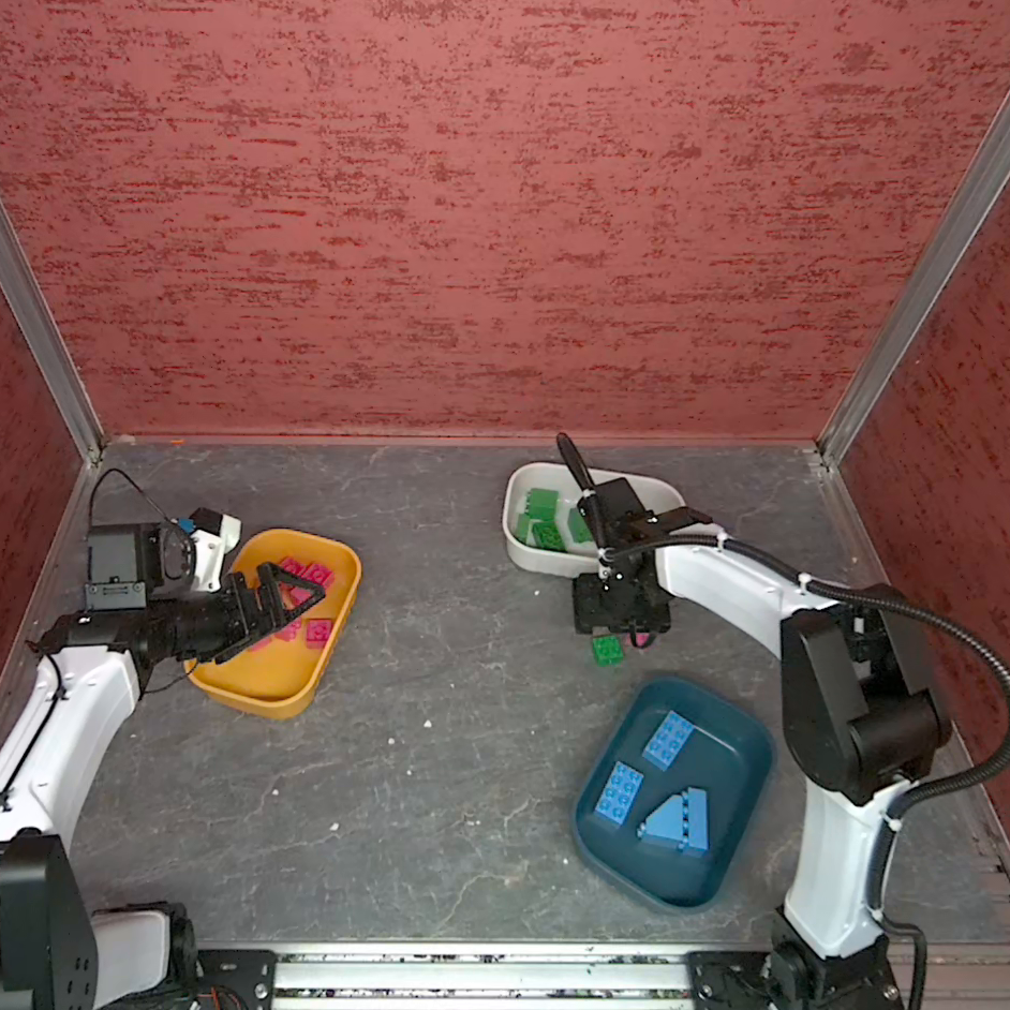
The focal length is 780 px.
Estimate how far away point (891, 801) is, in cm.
56.1
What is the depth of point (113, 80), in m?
0.86
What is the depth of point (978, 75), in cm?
86.6
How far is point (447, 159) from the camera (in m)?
0.92
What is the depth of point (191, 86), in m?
0.86
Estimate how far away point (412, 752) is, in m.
0.92
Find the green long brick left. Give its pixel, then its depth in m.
(536, 531), 1.118 m
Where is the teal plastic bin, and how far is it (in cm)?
(729, 752), 91.5 cm
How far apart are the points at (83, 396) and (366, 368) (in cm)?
44.8
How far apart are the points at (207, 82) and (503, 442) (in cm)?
66.0
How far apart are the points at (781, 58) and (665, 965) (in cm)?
96.6
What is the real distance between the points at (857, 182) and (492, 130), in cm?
46.1
